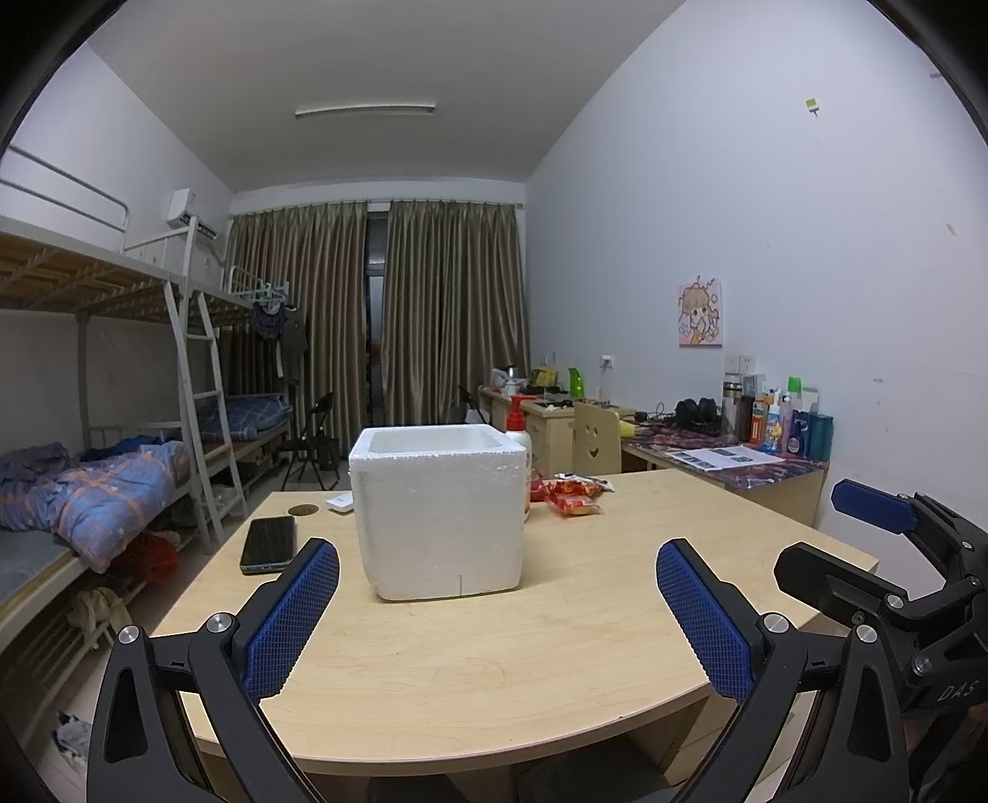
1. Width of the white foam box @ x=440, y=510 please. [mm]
166 millimeters.
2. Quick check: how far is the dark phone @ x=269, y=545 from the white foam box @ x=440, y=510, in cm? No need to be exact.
28 centimeters.
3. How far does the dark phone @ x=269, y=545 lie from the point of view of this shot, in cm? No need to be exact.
43 centimeters.
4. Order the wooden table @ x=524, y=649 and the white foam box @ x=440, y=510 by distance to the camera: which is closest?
The wooden table.
